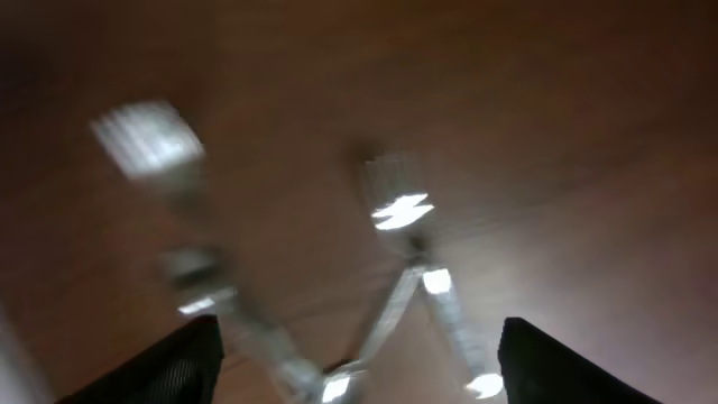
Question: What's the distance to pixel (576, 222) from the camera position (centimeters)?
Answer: Relative to the camera, pixel (576, 222) sits at a depth of 25.1 cm.

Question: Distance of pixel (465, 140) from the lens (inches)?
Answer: From the lens, pixel (465, 140) is about 8.9 in away.

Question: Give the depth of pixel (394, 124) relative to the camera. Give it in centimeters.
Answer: Seen from the camera, pixel (394, 124) lies at a depth of 21.6 cm.

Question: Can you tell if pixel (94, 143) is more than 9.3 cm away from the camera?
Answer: yes

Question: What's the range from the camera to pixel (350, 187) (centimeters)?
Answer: The depth of pixel (350, 187) is 21.7 cm.

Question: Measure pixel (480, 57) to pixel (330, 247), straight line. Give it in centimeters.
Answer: As the crow flies, pixel (480, 57) to pixel (330, 247) is 14.6 cm.

